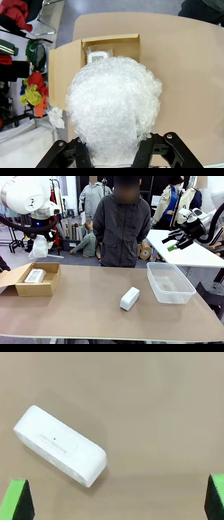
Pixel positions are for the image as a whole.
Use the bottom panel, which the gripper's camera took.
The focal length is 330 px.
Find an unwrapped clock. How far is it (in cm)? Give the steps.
Position in the image: (61, 446)
Opposite edges: (21, 417), (101, 473)
Size in the image = sqrt((101 - 21)**2 + (473 - 417)**2) = 98 px
True size ~ 13.8 cm
Distance = focal length * true size / size in the image = 330 * 13.8 / 98 = 46.5 cm
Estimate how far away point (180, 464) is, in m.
0.501
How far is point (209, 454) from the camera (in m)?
0.510
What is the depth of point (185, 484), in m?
0.484
